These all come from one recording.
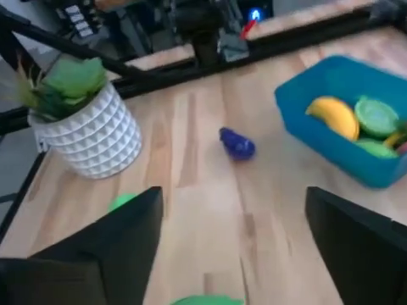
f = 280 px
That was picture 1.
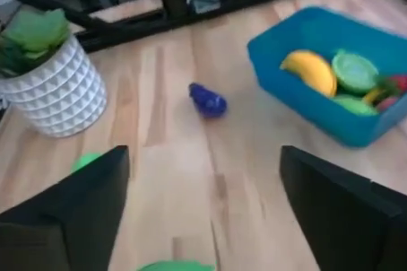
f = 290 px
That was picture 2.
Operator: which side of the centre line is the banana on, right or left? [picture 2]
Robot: right
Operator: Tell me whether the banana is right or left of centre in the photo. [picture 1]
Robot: right
